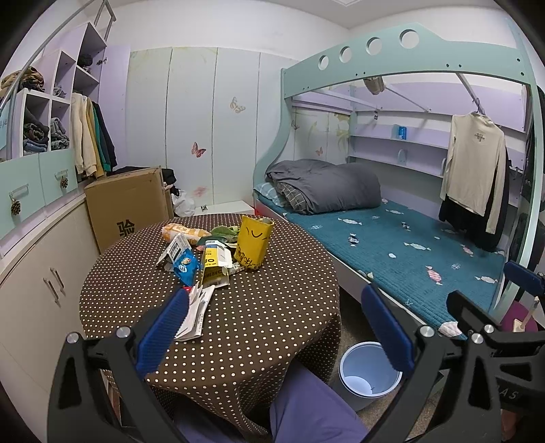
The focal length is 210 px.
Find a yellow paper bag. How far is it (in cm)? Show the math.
Pixel: (254, 234)
Edge pixels: (248, 268), (258, 219)
Apparent span = √((258 - 248)² + (268 - 219)²) = 50 px
Actual span ≈ 9.2 cm
Distance = focal length · actual span / apparent span = 210 · 9.2 / 50 = 38.6 cm
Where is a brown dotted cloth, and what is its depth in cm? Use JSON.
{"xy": [277, 312], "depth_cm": 29.0}
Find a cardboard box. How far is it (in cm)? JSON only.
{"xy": [123, 203], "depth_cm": 86.7}
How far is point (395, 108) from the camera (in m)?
1.523
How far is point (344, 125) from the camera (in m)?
2.068
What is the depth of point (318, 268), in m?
0.399
